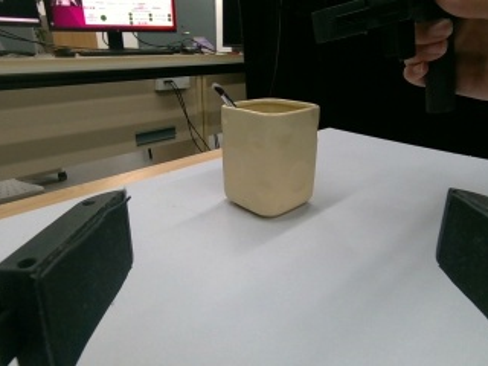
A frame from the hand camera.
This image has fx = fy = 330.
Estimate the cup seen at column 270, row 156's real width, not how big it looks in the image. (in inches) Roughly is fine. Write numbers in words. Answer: Four inches.
